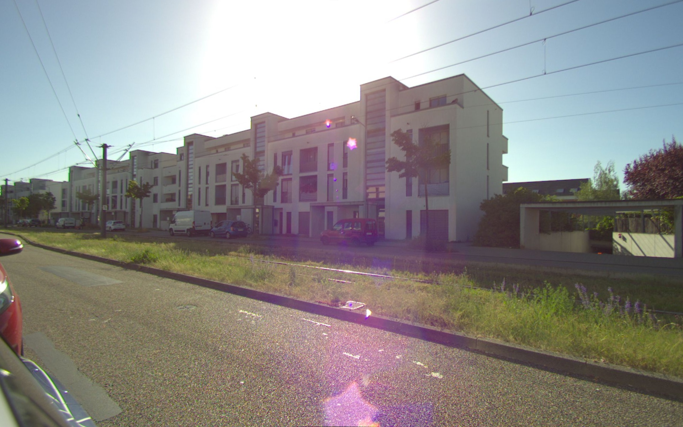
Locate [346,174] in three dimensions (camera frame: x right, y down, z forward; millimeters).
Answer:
(949, -3307, 31920)

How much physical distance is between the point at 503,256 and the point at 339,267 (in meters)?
9.28

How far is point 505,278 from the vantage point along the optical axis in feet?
29.5

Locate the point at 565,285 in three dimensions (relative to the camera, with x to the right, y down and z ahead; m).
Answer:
(5.33, 1.66, 8.25)

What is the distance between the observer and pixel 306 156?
120ft

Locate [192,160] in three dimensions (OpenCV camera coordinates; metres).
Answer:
(-19.81, -7.00, 49.12)

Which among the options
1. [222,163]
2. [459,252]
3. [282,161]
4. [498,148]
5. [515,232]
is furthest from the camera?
[222,163]

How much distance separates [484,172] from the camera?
3040 centimetres

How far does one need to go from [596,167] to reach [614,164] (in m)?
2.38

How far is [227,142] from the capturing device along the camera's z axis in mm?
46619

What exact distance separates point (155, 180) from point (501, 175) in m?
53.3

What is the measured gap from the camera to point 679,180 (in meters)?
21.0

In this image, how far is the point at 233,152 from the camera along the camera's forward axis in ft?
142

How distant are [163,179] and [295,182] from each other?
33505 millimetres

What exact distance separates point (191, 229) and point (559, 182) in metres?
64.6

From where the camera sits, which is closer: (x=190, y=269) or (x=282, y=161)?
(x=190, y=269)

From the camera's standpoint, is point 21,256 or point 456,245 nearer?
point 21,256

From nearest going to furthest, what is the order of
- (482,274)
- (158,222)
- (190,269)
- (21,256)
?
(190,269), (482,274), (21,256), (158,222)

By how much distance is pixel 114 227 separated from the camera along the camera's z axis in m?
47.6

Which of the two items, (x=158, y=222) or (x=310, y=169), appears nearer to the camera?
(x=310, y=169)

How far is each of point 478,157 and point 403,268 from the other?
21701 millimetres

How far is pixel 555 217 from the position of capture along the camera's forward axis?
25.7 meters

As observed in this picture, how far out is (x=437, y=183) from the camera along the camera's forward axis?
2827 centimetres
